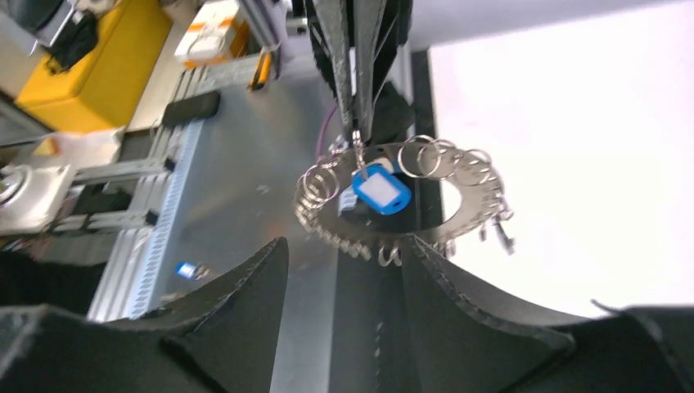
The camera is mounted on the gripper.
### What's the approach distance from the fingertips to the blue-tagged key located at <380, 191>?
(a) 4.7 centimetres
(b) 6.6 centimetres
a

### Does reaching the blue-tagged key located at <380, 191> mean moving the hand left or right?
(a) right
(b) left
a

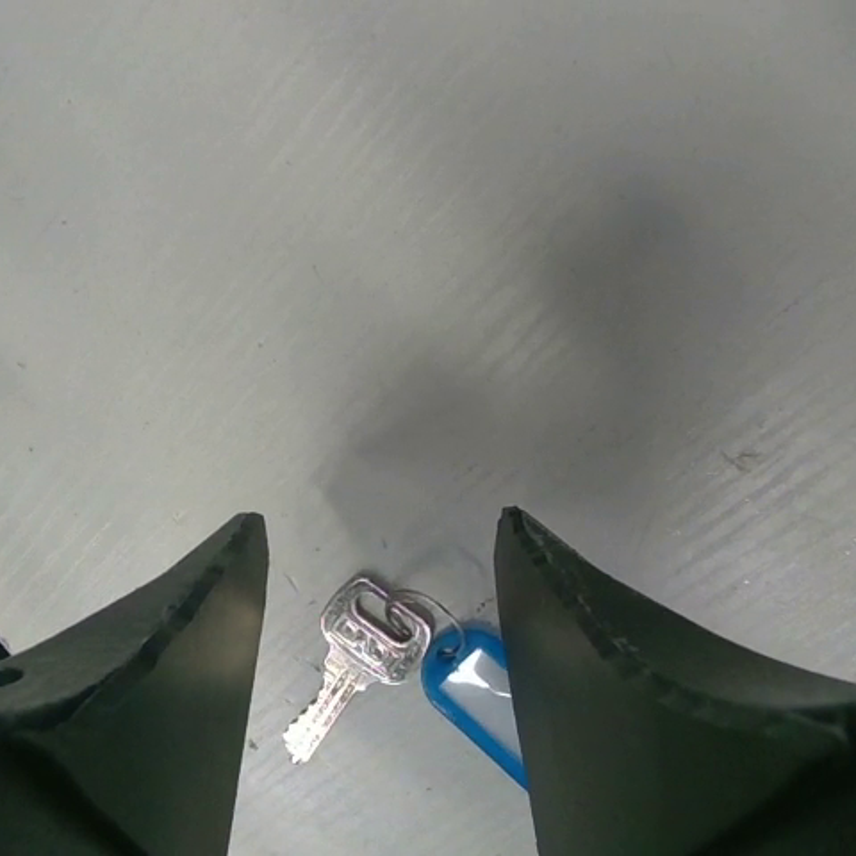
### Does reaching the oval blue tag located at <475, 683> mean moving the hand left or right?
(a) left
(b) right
b

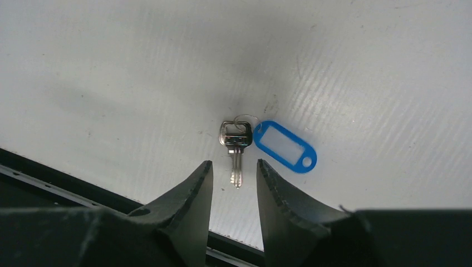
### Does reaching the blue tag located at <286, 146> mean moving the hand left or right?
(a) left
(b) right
b

